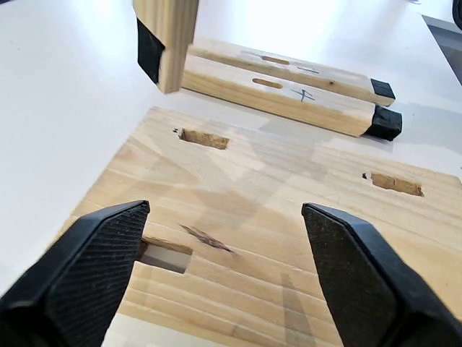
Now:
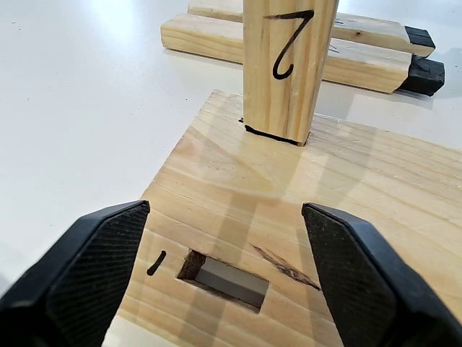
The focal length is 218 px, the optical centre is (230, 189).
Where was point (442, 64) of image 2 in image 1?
[400, 115]
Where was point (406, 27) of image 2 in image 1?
[371, 80]
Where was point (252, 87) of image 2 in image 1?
moved
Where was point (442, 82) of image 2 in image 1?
[399, 130]
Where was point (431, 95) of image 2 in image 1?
[391, 140]
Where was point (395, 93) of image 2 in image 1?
[362, 137]
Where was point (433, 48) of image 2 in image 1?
[393, 98]
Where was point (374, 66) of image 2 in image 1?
[343, 114]
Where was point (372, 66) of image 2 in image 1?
[341, 114]
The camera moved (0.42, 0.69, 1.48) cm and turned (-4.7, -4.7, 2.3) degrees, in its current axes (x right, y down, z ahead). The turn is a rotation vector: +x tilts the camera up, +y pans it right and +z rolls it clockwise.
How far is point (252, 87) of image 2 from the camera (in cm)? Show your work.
Same point in image 1: it moved, so can't triangulate
Depth ≈ 12.6 cm
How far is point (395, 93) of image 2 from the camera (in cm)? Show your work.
Same point in image 1: (362, 137)
Lens distortion: small
With the camera's turn undone = (362, 137) rotated by (4.7, 4.7, -2.3) degrees = (389, 108)
Shift in y = 108 − 93 = 15 px
Pixels from centre = 108 − 189 = -81 px
Depth = (focal length × move down − pixels from centre × move ahead) ÷ shift = (218 × 0.69 − (-81) × 1.48) ÷ 15 = (150.42 − (-119.88)) ÷ 15 = 270.3 ÷ 15 = 18.0 cm
